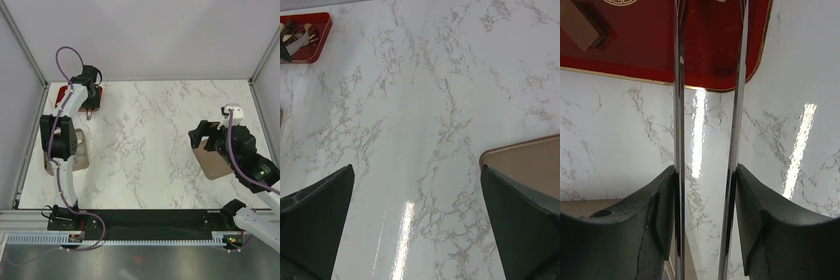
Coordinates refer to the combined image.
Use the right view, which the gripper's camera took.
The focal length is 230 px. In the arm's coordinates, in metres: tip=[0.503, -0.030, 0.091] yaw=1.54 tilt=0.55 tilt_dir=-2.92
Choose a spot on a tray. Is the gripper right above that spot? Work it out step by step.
Tray: pixel (710, 52)
Spot straight below the gripper: (717, 133)
Gap right in the picture ≈ -0.006 m
Gap up in the picture ≈ 0.072 m
Picture right, in the arm's axes = (cos(yaw), sin(yaw)) = (cos(1.54), sin(1.54)) = (0.031, 1.000)
Picture up, in the arm's axes = (-sin(yaw), cos(yaw)) = (-1.000, 0.031)
Move = gap right × picture right + gap up × picture up = -0.006 × (0.031, 1.000) + 0.072 × (-1.000, 0.031) = (-0.072, -0.004) m
Goal = tip + move = (0.503, -0.030) + (-0.072, -0.004) = (0.431, -0.034) m
Distance to move = √((-0.072)² + (-0.004)²) = 0.072 m
Lined up (within 0.02 m)? 0.072 ≥ 0.02, so no
